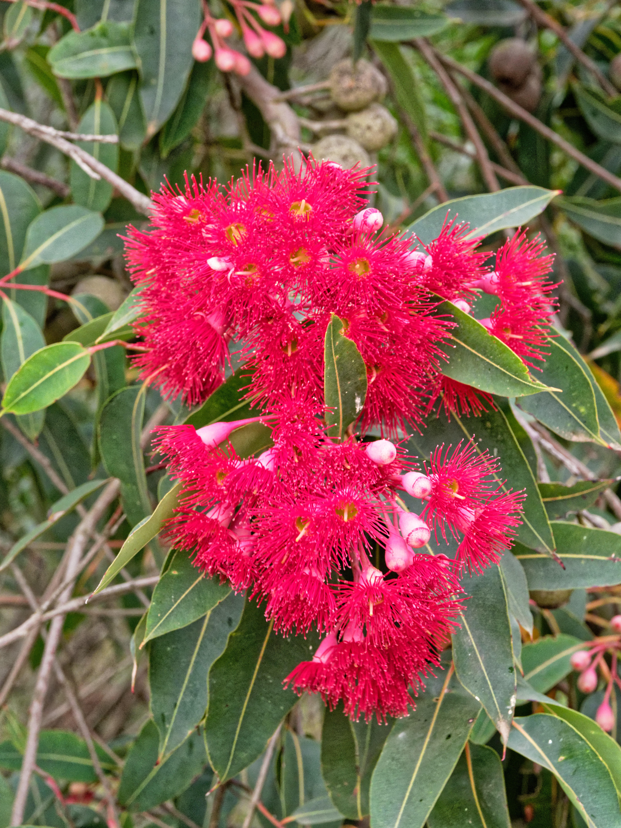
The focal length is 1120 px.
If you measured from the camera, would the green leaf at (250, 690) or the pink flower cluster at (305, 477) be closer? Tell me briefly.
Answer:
Should be the pink flower cluster.
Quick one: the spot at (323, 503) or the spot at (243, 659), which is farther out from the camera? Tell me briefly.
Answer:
The spot at (243, 659), it's more distant.
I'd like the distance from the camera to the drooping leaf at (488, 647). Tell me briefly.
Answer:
It's roughly 15.6 inches from the lens.
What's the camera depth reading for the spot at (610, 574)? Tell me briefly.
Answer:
17.3 inches from the camera.
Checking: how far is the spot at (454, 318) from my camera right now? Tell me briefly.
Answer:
It's roughly 15.5 inches from the lens.
